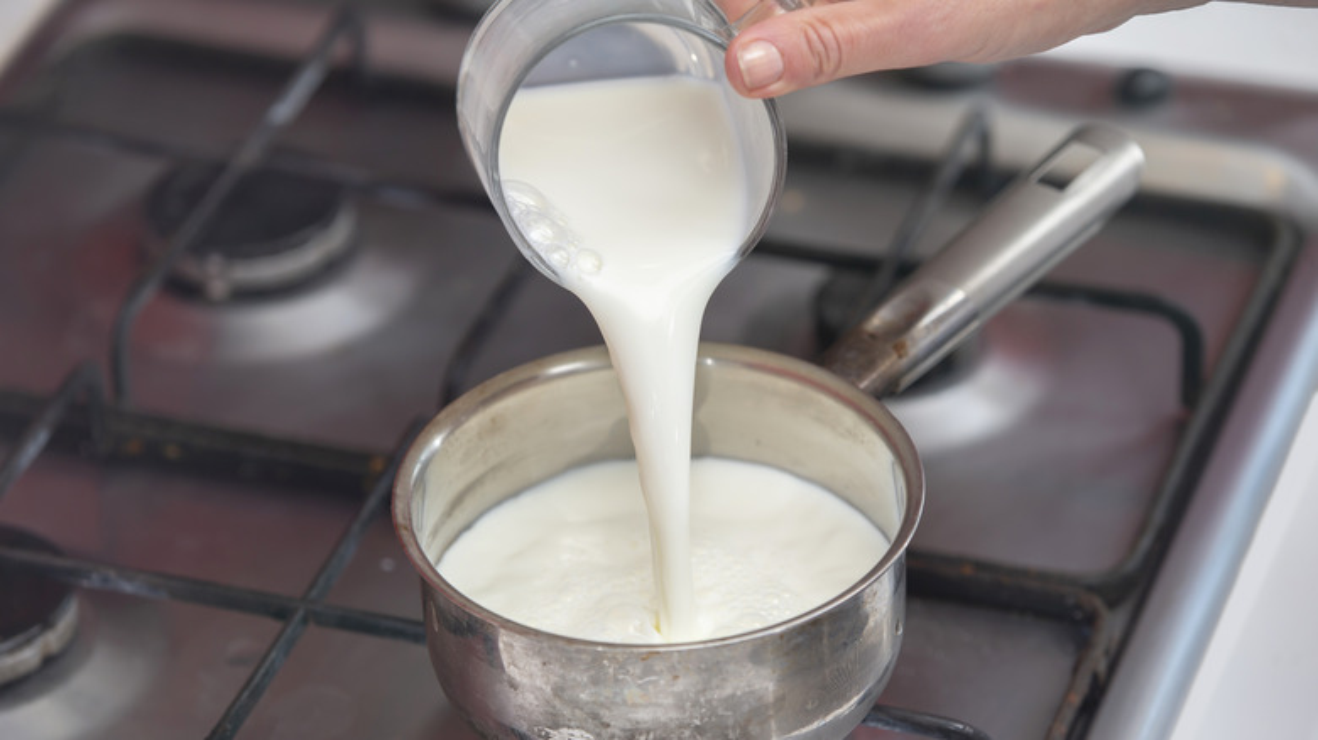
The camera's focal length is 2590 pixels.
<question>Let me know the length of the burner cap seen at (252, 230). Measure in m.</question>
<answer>0.076 metres</answer>
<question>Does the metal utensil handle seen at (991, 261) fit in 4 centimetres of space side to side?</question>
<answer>Yes</answer>
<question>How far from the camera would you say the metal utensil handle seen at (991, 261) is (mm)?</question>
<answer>797 millimetres</answer>
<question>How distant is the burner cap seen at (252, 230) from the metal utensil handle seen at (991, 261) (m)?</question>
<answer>0.288 metres</answer>
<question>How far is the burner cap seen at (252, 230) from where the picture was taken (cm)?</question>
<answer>94.0 centimetres</answer>
